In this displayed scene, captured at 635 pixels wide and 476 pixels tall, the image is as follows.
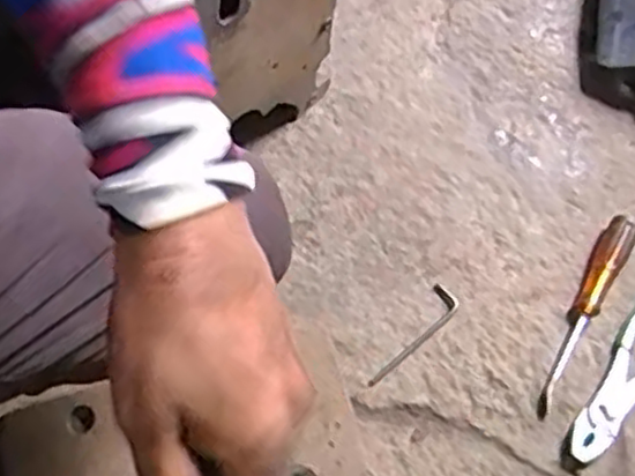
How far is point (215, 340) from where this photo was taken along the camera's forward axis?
28.5cm

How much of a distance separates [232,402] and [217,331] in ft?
0.083

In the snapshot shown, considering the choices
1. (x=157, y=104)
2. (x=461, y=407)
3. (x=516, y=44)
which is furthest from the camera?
(x=516, y=44)

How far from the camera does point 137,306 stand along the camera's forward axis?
0.935 feet

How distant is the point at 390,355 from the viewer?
72.6cm

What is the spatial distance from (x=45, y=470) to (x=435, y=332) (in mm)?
349

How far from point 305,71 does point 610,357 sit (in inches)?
15.06

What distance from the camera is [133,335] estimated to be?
28.6 centimetres

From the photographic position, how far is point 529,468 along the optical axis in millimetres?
705

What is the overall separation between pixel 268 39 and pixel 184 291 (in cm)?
38.2

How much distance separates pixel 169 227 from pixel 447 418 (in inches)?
19.31

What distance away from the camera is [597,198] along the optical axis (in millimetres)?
805

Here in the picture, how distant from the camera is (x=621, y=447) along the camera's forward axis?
2.349 ft

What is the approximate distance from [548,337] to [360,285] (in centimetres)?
17.9

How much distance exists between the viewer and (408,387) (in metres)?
0.717

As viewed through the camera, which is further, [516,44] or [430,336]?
[516,44]

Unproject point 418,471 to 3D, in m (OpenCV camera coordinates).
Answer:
(0.085, 0.195, 0.696)

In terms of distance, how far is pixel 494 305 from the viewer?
0.749 m

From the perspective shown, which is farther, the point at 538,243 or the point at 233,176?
the point at 538,243

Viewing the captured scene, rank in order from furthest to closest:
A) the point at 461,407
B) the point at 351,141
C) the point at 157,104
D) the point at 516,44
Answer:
the point at 516,44 > the point at 351,141 > the point at 461,407 > the point at 157,104

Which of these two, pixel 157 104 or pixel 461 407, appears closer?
pixel 157 104

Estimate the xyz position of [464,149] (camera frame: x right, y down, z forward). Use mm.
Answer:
(149, -91, 804)

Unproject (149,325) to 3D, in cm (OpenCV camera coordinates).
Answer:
(-5.9, 3.0, 28.4)
